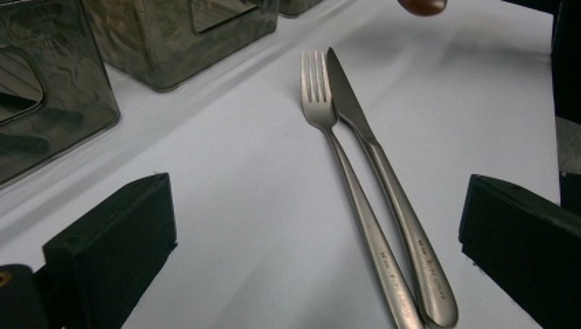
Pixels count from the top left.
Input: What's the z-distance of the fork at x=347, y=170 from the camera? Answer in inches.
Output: 7.1 in
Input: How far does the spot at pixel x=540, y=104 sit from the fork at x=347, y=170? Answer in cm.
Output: 21.4 cm
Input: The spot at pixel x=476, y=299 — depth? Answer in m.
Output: 0.140 m
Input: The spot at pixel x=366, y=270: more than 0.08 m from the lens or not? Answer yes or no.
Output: yes
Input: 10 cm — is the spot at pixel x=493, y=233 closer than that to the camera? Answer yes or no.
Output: yes
